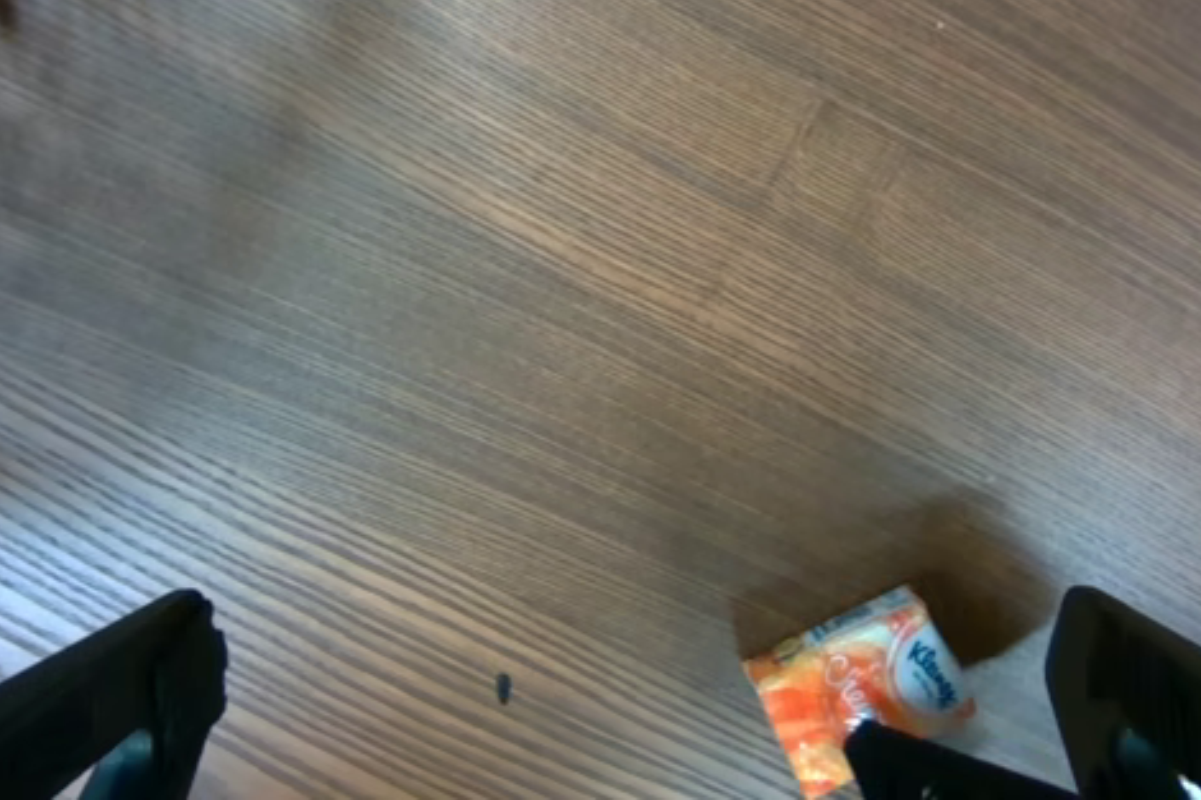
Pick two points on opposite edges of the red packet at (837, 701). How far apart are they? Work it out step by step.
True size ≈ 7.1 cm
Edge pixels: (778, 731), (947, 646)
Apparent size = sqrt((947 - 778)^2 + (731 - 646)^2) = 189 px
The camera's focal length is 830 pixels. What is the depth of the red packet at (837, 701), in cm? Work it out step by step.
Depth = focal length * true size / apparent size = 830 * 7.1 / 189 = 31.2 cm
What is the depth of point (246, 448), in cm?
30.3
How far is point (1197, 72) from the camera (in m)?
0.311
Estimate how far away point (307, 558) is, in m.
0.311
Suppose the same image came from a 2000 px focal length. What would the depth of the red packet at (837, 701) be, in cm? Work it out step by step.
Depth = focal length * true size / apparent size = 2000 * 7.1 / 189 = 75.1 cm
